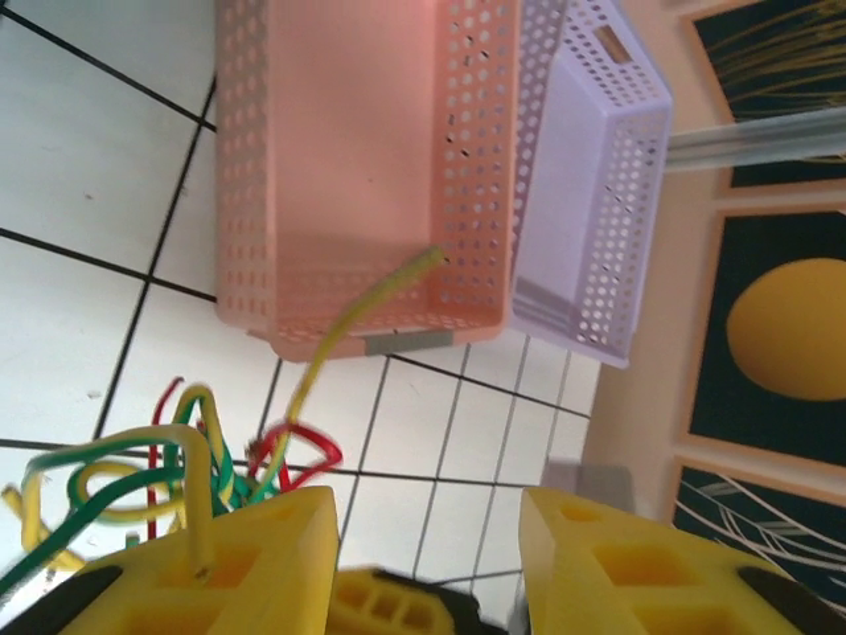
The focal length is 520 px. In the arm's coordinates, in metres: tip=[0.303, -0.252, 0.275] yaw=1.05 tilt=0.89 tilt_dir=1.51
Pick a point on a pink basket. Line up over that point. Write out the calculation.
Pink basket: at (368, 111)
Going straight down, the gripper lands at: (48, 349)
Gap right in the picture ~ 0.212 m
Gap up in the picture ~ 0.159 m
Picture right, in the arm's axes = (cos(yaw), sin(yaw)) = (cos(1.05), sin(1.05)) = (0.498, 0.867)
Picture up, in the arm's axes = (-sin(yaw), cos(yaw)) = (-0.867, 0.498)
Move = gap right * picture right + gap up * picture up = 0.212 * (0.498, 0.867) + 0.159 * (-0.867, 0.498) = (-0.032, 0.263) m
Target = tip + move = (0.303, -0.252) + (-0.032, 0.263) = (0.271, 0.011) m
Distance to move = sqrt((-0.032)**2 + 0.263**2) = 0.265 m
Lined up before the move (within 0.02 m)? 0.265 >= 0.02, so no
